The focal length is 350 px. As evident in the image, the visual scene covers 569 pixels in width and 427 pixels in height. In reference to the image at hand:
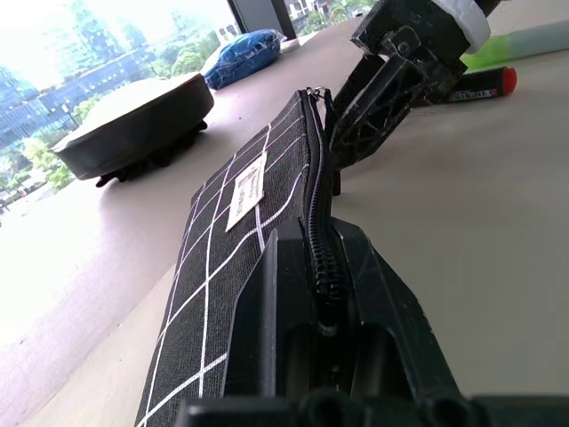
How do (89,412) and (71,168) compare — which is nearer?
(89,412)

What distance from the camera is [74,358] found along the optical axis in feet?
0.635

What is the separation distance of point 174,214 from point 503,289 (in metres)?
0.235

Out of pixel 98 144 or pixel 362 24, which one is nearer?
pixel 362 24

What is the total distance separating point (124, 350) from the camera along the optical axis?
0.183 m

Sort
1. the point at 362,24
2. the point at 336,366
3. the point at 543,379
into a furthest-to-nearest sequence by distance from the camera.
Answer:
the point at 362,24, the point at 543,379, the point at 336,366

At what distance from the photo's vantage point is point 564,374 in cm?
9.9

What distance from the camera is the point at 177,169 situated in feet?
1.246

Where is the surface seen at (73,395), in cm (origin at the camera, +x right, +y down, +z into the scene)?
(-10.3, 8.8, 17.2)

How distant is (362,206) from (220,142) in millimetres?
245

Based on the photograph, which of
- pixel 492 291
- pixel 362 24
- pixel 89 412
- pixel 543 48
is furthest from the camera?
pixel 543 48

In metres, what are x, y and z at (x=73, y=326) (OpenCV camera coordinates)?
(-0.131, 0.068, 0.219)

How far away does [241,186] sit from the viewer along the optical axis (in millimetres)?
180

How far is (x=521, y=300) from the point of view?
4.72 inches

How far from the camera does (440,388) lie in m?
0.058

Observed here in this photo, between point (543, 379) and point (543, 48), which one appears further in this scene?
point (543, 48)

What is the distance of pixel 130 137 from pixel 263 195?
26.1cm

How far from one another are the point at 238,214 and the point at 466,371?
10.5cm

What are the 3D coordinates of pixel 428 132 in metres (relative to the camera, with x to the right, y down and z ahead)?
(0.095, -0.056, 0.226)

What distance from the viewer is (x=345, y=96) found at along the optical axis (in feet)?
0.666

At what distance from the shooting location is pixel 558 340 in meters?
0.106

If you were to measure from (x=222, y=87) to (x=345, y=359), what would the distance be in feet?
2.123

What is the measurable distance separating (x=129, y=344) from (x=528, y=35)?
327mm
